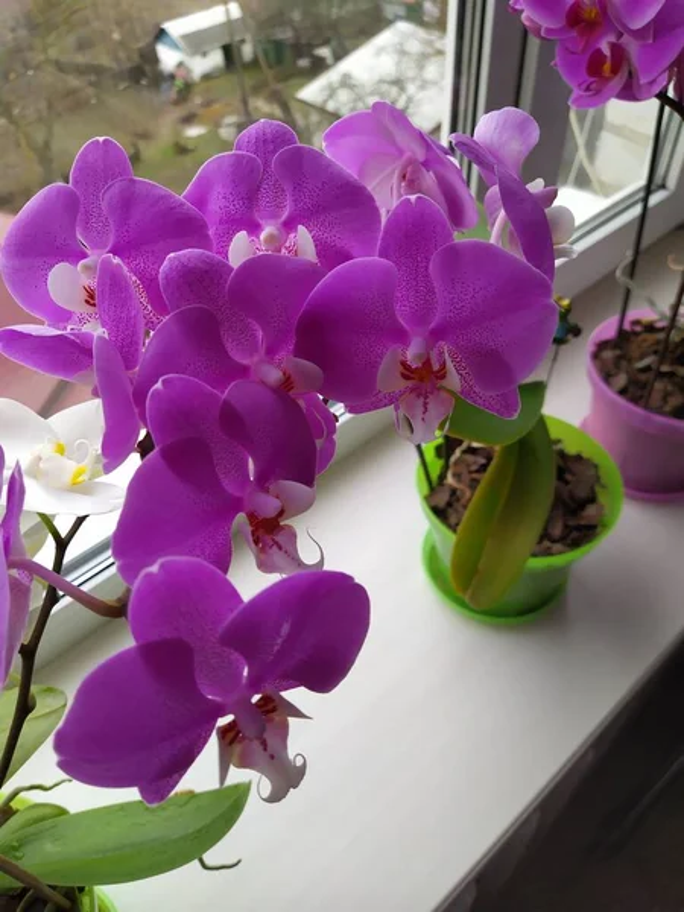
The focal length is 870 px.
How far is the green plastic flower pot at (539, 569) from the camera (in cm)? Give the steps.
Endpoints: (417, 492), (624, 493)
Real size ≈ 20.3 cm
Size in pixels = √((624 − 417)² + (493 − 492)²) = 207 px
Distance from the camera = focal length × real size / size in pixels = 870 × 20.3 / 207 = 85.3 cm
